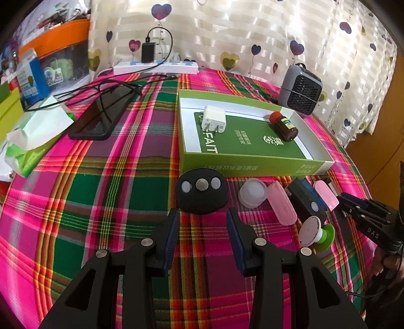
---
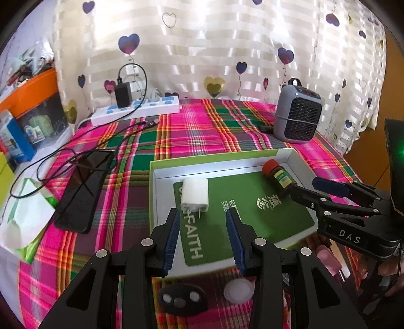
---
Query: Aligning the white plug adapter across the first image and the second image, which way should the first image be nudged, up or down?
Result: down
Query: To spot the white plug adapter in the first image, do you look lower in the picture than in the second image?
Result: no
